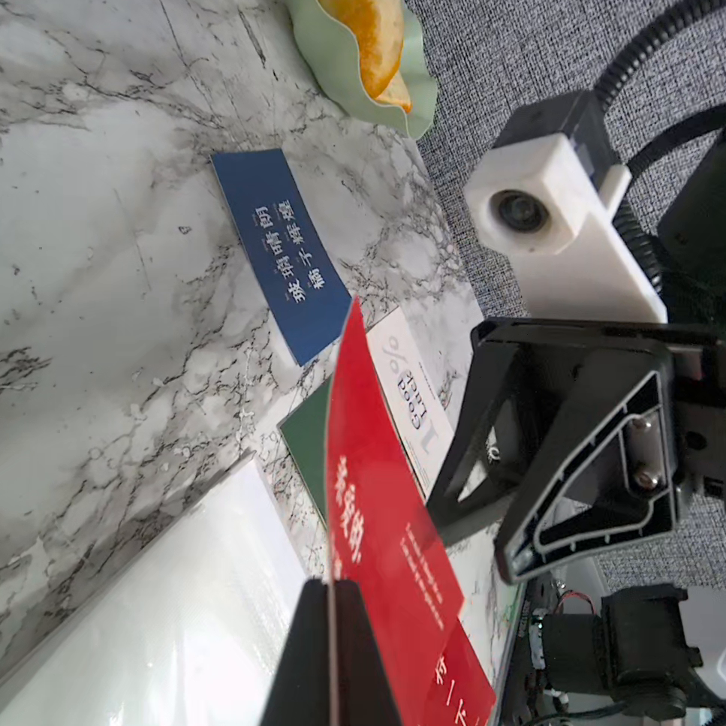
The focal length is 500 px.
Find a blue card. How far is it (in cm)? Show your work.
Pixel: (281, 250)
Opposite edges: (244, 152), (328, 344)
Size in pixels = sqrt((328 - 244)**2 + (344 - 152)**2) = 210 px
True size ~ 14.0 cm
Distance from the camera = focal length * true size / size in pixels = 500 * 14.0 / 210 = 33.3 cm
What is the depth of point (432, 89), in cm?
52.6
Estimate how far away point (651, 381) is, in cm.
15.6
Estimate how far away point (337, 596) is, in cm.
7.9
